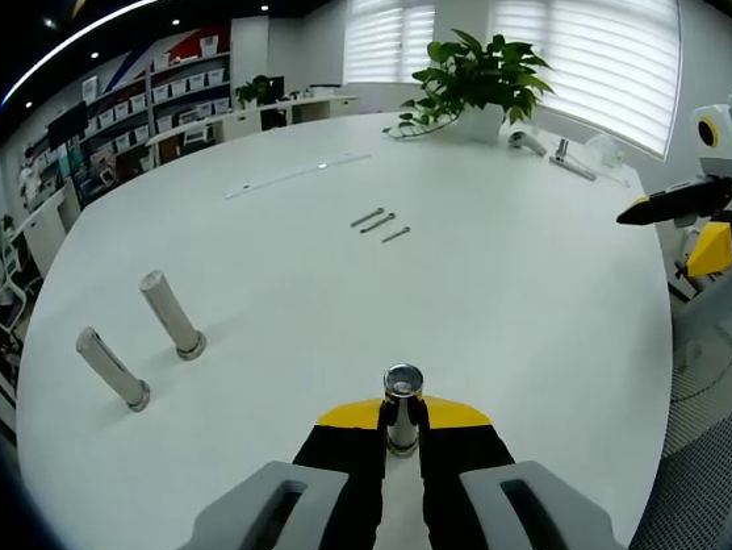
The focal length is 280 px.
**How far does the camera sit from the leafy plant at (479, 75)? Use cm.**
57.0 cm

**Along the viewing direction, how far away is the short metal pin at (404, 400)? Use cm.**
9.5 cm

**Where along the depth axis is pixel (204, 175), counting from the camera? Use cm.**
50.7 cm

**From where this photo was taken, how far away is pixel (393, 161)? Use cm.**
49.8 cm

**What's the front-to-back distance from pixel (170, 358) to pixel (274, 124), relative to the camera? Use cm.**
307.4 cm

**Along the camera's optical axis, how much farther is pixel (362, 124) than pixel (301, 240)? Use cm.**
61.1 cm

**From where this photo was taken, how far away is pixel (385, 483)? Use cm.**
11.0 cm

